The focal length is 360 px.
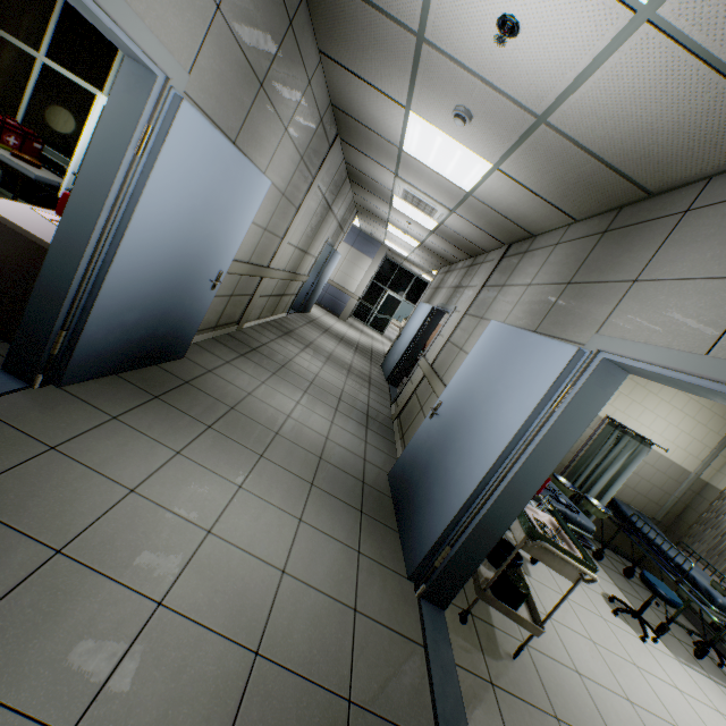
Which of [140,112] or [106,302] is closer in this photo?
[140,112]

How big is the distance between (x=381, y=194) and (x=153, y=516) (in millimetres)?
6596

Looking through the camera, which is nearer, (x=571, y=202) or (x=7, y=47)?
(x=571, y=202)

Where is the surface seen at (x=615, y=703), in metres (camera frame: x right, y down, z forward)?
(1.92, 2.59, 2.76)

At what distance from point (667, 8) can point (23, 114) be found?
769cm

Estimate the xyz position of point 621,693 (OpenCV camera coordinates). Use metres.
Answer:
(2.06, 2.65, 2.90)

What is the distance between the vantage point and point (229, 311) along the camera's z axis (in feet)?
16.8

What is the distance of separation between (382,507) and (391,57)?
382 cm

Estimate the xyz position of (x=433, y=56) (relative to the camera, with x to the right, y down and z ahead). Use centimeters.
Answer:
(50, -217, 256)

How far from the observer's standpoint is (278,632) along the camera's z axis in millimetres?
1829

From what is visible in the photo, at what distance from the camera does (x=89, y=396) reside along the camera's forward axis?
8.55 feet

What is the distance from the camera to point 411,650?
2170mm

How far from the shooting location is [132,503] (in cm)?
203

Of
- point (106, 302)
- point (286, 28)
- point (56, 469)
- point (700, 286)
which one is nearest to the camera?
point (700, 286)

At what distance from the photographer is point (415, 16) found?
7.61ft

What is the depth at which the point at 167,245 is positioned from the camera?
2.66m

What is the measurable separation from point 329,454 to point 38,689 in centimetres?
271

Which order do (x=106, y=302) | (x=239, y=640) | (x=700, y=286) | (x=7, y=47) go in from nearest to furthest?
1. (x=239, y=640)
2. (x=700, y=286)
3. (x=106, y=302)
4. (x=7, y=47)

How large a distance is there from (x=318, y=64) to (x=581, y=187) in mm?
2745

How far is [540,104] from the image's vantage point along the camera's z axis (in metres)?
2.41

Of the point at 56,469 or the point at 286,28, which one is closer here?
the point at 56,469

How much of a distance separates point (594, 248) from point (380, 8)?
239cm

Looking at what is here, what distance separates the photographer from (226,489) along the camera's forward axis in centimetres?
253
